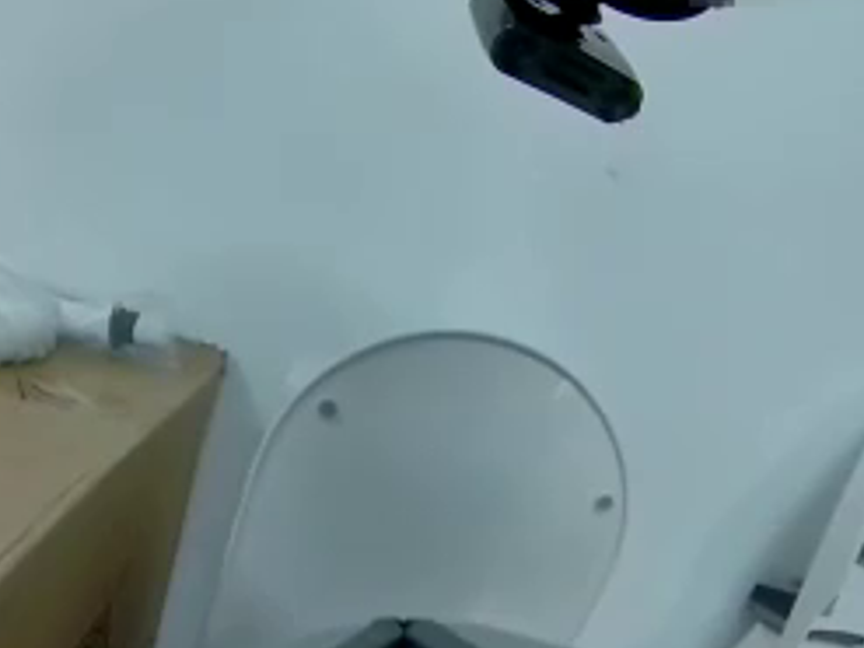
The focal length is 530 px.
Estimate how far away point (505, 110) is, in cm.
59.2
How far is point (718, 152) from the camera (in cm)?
61.1
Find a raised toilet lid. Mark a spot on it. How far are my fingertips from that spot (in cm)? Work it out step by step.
Where the fingertips would meet: at (427, 605), depth: about 11.0 cm
Raised toilet lid: at (421, 492), depth: about 45.8 cm
Ahead = object depth - fingertip depth = 45.8 - 11.0 = 34.8 cm
Right of the fingertips: about 1.8 cm
Down from the fingertips: about 6.2 cm
Total distance = sqrt(ahead^2 + right^2 + down^2) = sqrt(34.8^2 + 1.8^2 + 6.2^2) = 35.4 cm
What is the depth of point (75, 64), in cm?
55.4
